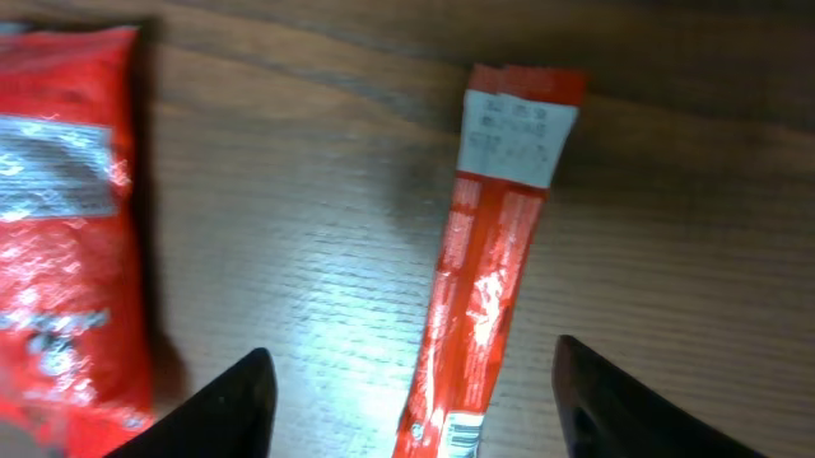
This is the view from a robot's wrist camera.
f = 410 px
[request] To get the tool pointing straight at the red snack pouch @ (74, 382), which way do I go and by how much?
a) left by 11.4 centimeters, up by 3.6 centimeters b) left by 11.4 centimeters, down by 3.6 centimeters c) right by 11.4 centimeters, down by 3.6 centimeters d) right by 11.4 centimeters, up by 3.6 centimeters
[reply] b
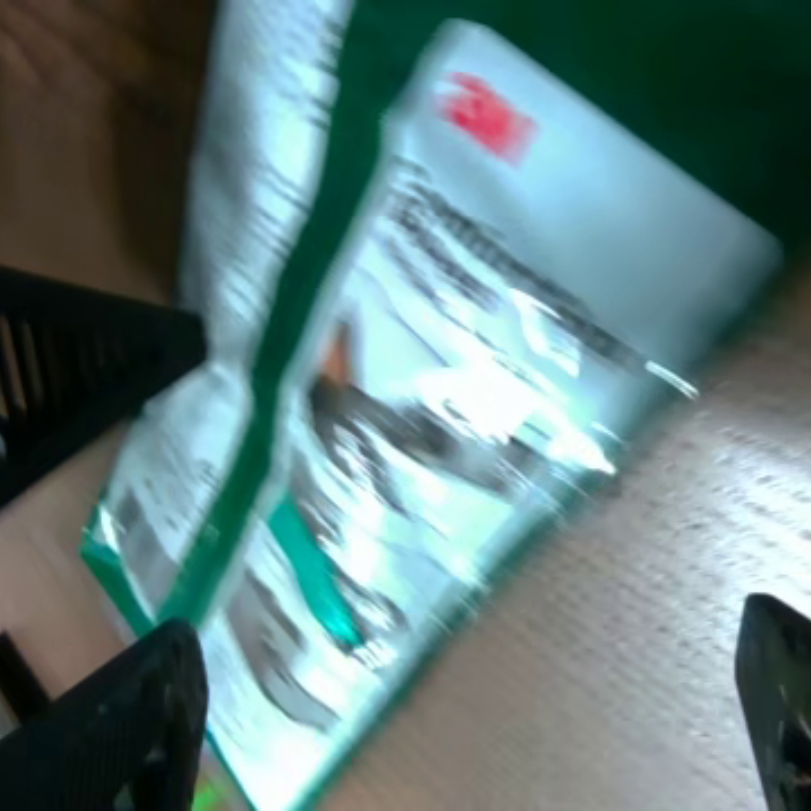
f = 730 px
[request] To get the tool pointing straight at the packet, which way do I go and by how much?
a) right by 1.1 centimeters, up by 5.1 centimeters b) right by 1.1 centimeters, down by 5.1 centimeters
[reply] a
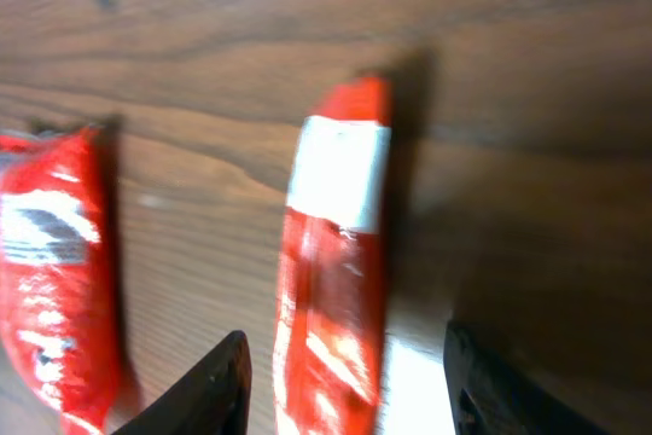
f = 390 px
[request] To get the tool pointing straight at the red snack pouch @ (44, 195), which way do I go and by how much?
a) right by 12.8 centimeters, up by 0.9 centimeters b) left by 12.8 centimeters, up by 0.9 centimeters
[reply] b
